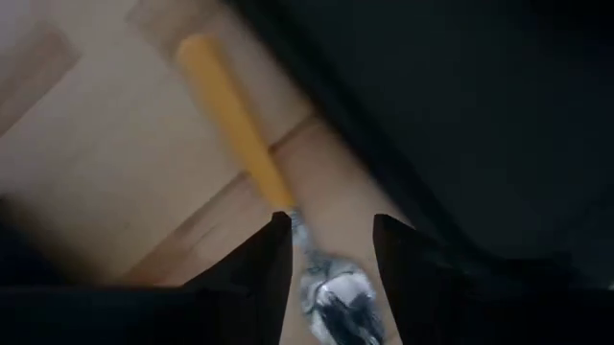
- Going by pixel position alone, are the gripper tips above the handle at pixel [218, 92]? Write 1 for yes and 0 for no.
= 0
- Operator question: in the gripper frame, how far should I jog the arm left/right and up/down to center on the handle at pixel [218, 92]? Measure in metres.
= 0.057 left, 0.041 up
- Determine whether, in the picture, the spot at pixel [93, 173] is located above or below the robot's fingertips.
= above
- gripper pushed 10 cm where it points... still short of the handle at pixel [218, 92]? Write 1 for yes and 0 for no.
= 0
